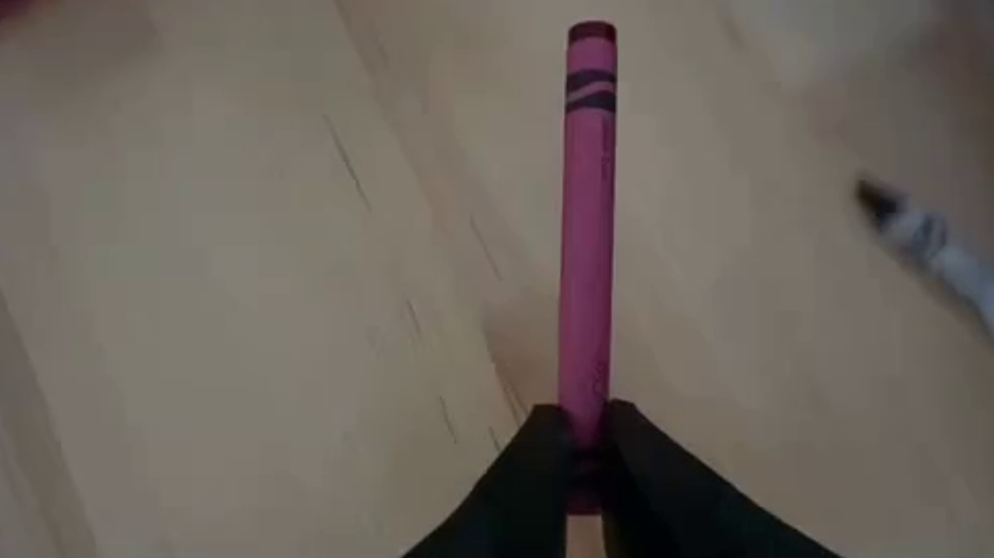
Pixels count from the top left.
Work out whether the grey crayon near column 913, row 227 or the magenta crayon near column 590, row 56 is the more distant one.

The grey crayon.

